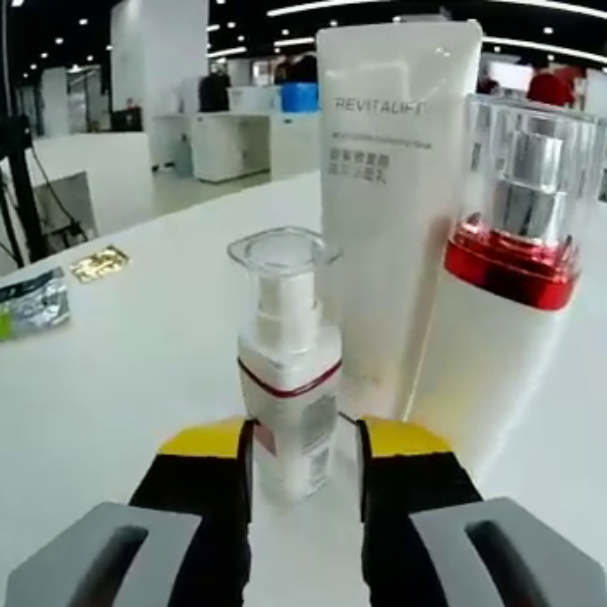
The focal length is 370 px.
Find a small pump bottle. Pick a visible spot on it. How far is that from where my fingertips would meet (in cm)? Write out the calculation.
Where the fingertips would meet: at (334, 409), depth ≈ 12.8 cm
Small pump bottle: at (291, 350), depth ≈ 10.1 cm
Forward = object depth - fingertip depth = 10.1 - 12.8 = -2.7 cm
Right of the fingertips ≈ -1.5 cm
Down from the fingertips ≈ -3.0 cm
Total distance = √(forward² + right² + down²) = √((-2.7)² + (-1.5)² + (-3.0)²) = 4.3 cm
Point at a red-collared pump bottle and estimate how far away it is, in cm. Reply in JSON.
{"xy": [511, 275], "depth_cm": 8.0}
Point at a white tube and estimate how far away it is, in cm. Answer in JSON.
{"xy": [395, 78], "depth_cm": 9.7}
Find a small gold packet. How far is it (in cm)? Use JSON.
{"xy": [102, 263], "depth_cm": 36.7}
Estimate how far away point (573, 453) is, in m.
0.143
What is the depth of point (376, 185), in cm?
10.9
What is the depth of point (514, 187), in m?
0.080
